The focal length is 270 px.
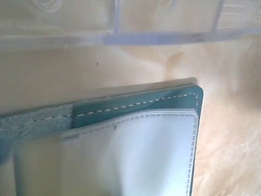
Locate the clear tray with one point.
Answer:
[111, 13]

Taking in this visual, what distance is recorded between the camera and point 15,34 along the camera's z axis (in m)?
0.056

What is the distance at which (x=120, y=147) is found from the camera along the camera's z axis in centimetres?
8.8

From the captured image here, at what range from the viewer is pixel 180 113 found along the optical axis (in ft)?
0.343

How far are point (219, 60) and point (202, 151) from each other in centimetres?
4.7

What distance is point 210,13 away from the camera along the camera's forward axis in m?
0.098

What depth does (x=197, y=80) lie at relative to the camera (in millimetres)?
107

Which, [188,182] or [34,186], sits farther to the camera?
[188,182]

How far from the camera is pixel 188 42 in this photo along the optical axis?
96mm

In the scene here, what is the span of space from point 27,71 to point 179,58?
5.4 centimetres

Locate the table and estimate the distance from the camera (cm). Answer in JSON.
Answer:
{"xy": [260, 156], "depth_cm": 19.8}

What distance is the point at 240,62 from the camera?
0.414 feet

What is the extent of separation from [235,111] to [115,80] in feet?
0.284

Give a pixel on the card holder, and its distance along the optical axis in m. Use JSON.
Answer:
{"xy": [131, 149], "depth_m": 0.092}

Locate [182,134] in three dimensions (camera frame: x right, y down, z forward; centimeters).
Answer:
(2.2, 1.5, 11.1)

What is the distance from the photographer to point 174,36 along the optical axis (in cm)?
9.0

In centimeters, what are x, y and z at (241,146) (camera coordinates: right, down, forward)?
(6.9, 3.0, 16.6)

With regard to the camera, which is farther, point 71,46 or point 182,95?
point 182,95

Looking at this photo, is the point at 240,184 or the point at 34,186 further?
the point at 240,184
